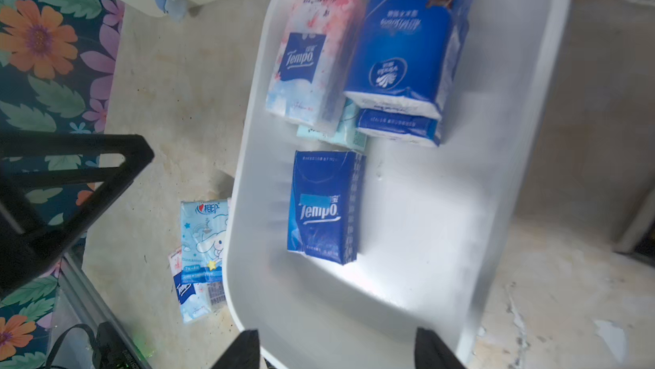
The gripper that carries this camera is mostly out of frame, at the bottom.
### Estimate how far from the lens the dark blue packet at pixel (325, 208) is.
approx. 0.188 meters

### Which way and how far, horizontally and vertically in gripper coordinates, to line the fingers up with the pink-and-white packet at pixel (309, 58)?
0.011 meters to the left and 0.084 meters up

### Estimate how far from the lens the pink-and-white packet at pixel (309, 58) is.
approx. 0.160 meters

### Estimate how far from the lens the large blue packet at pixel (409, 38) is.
approx. 0.131 meters

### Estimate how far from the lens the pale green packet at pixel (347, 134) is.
approx. 0.181 meters

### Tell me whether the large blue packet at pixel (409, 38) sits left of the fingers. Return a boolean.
false

